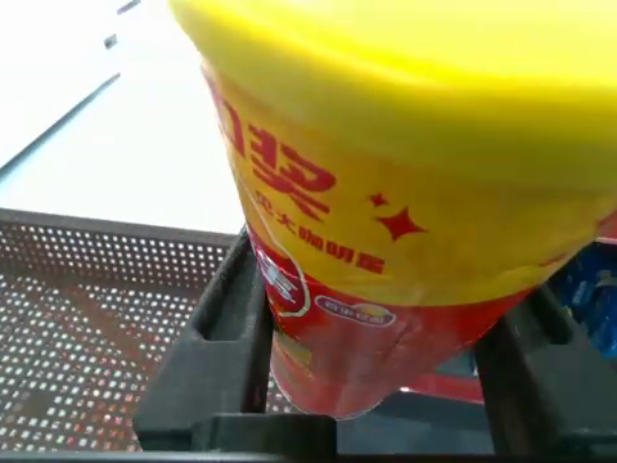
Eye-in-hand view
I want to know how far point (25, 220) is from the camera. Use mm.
about 453 millimetres
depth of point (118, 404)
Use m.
about 0.388 metres
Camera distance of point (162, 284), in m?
about 0.473 metres
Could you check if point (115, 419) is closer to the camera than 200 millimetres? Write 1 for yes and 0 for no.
0
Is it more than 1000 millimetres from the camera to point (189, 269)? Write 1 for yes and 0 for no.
0
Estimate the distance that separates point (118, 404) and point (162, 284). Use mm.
about 130 millimetres
